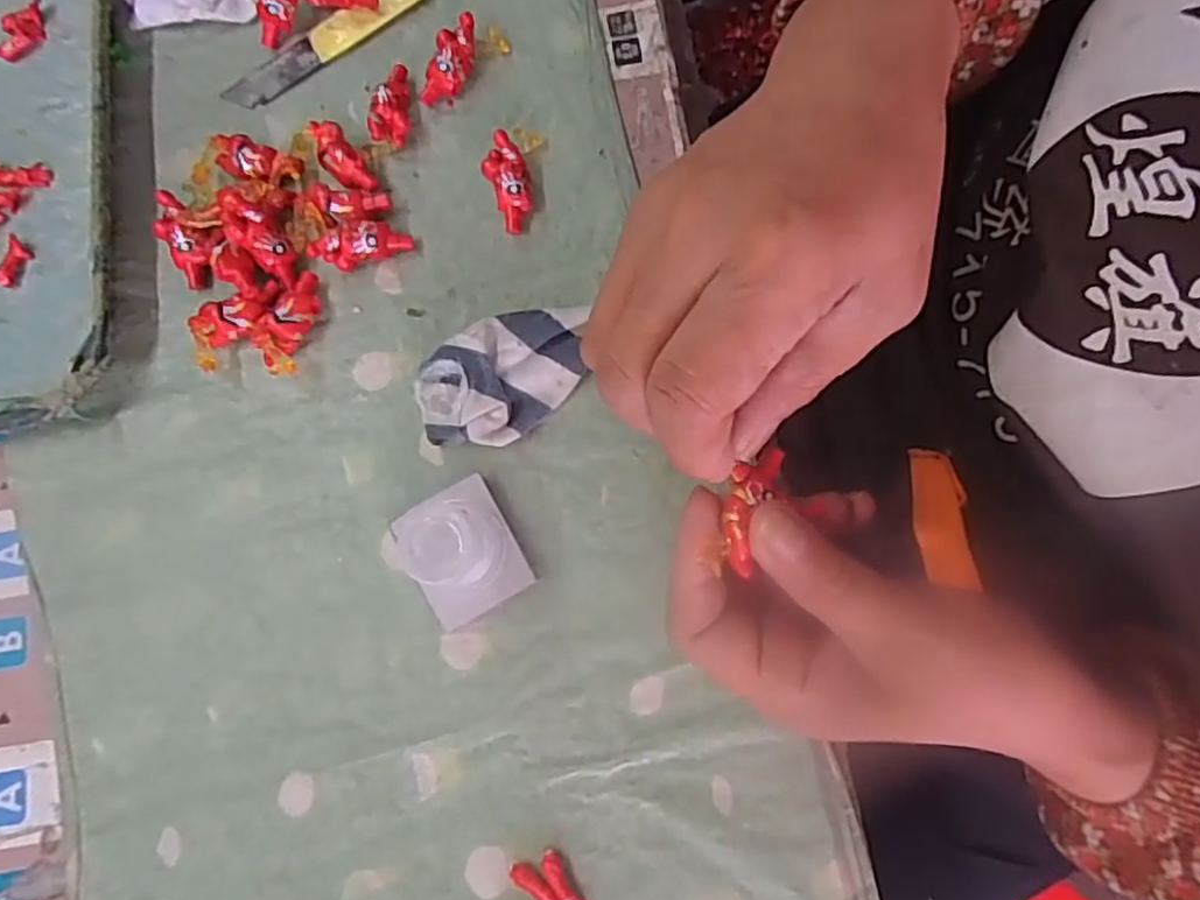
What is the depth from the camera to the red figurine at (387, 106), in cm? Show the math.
Edges: (396, 64), (395, 149)
Real size across the view ≈ 3.9 cm
Size in the image = √((396 − 395)² + (149 − 64)²) = 85 px
Focal length ≈ 730 px
Depth = focal length × real size / size in the image = 730 × 3.9 / 85 = 33.5 cm
